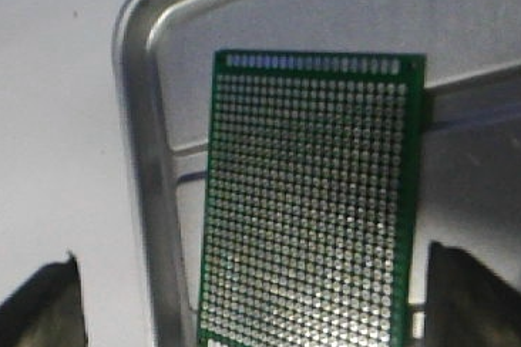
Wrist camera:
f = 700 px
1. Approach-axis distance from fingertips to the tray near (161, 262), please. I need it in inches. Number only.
2.7
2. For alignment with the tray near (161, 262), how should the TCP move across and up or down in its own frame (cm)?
left 2.5, down 3.5
